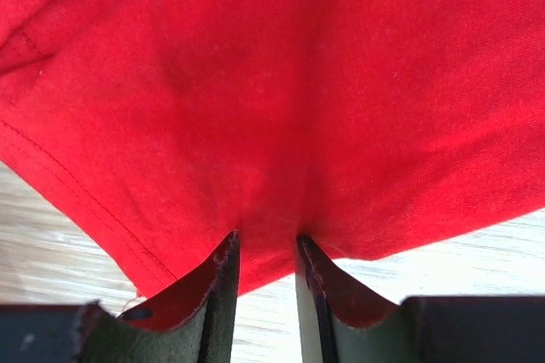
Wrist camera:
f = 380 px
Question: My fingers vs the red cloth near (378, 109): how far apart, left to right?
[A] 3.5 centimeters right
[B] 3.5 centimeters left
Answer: [A]

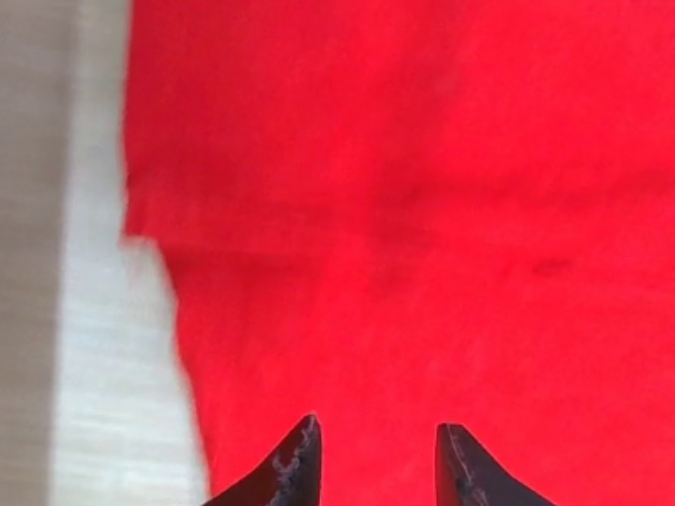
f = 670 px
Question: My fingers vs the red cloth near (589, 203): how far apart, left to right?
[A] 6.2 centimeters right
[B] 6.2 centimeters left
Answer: [A]

